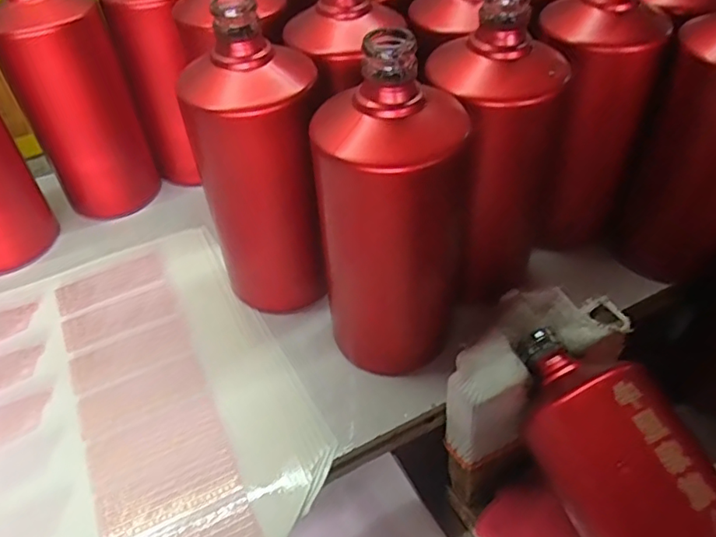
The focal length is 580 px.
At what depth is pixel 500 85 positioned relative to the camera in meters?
0.321

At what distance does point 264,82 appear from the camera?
319 millimetres

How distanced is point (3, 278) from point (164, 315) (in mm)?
150

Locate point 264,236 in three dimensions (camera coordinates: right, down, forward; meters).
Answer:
(-0.062, -0.021, 0.387)

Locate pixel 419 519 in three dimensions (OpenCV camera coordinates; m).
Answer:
(0.045, 0.184, 0.425)

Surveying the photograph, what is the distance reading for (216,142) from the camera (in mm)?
339

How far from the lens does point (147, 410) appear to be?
0.369 metres

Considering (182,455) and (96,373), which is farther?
(96,373)

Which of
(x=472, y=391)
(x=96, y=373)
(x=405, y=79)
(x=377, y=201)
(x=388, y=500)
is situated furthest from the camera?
(x=388, y=500)

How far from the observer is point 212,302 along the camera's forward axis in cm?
43.6

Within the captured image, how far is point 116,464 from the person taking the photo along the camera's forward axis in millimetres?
346

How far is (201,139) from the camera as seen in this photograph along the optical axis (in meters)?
0.339

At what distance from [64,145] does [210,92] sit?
0.703ft

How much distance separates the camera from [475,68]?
0.324 m

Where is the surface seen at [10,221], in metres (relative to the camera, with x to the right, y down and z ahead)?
(-0.273, -0.037, 0.457)

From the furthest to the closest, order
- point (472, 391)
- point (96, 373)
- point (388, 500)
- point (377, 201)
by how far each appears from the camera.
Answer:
point (388, 500) > point (96, 373) > point (472, 391) > point (377, 201)

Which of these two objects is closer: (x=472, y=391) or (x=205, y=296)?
(x=472, y=391)

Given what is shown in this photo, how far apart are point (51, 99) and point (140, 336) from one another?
0.655 ft

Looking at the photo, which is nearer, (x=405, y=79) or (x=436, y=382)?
(x=405, y=79)

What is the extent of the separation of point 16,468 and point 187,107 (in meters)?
0.234

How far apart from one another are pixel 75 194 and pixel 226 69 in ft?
0.827

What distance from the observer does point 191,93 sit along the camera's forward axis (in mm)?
323

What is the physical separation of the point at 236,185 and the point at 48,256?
224 mm
